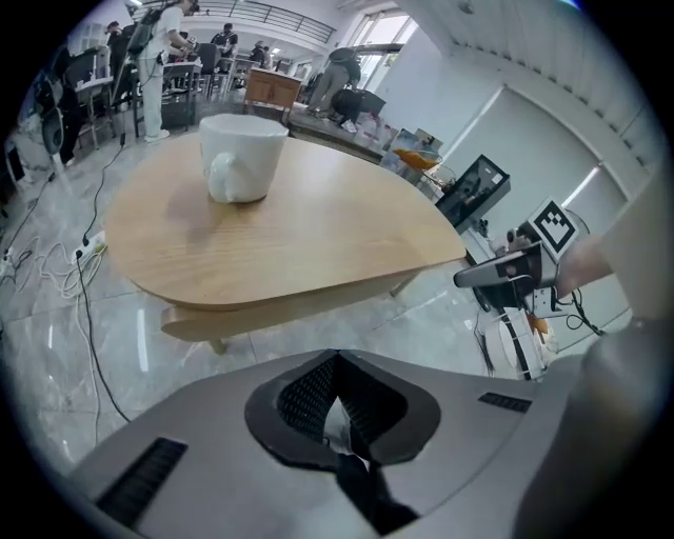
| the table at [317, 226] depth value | 24.1 centimetres |
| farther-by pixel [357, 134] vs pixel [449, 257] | 204.6 centimetres |
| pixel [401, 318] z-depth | 86.5 centimetres |
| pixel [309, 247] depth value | 21.0 centimetres |
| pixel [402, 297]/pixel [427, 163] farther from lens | pixel [427, 163] |
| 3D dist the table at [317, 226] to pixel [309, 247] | 4.8 centimetres |
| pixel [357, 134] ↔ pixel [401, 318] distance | 319.9 centimetres |
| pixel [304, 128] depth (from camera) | 185.3 centimetres |
